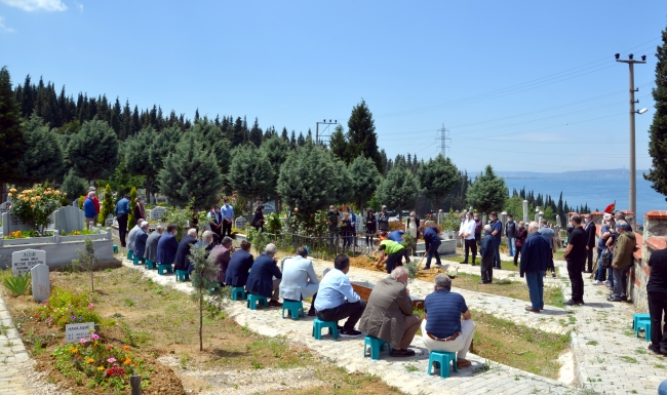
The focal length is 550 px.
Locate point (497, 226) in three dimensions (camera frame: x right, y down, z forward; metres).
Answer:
(4.70, 0.82, 15.88)

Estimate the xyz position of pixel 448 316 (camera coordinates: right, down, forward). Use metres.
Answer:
(1.41, 1.46, 6.77)

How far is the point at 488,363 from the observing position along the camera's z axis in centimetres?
721

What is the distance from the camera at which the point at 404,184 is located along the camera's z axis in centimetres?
3631

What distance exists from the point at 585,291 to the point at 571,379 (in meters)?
5.54

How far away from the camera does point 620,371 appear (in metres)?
7.04

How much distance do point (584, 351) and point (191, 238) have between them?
344 inches

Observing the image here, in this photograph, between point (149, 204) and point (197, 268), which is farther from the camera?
point (149, 204)

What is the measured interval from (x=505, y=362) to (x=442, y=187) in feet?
107

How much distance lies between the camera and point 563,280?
14281 mm

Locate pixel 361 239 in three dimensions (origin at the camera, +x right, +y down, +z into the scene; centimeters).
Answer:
(103, 154, 2027)

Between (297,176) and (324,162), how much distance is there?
111cm

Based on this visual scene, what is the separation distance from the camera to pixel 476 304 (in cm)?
1150

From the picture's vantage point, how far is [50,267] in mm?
14633

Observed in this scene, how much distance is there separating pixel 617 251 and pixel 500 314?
248 centimetres

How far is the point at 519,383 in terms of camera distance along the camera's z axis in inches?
257

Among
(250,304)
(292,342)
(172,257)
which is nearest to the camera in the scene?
(292,342)

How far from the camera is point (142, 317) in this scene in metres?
10.3

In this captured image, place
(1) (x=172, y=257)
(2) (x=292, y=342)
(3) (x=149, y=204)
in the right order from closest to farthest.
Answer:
(2) (x=292, y=342) → (1) (x=172, y=257) → (3) (x=149, y=204)

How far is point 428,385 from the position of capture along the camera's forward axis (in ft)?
21.2

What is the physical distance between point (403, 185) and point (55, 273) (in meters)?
25.1

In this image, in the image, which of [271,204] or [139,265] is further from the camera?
[271,204]

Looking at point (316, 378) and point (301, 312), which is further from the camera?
point (301, 312)
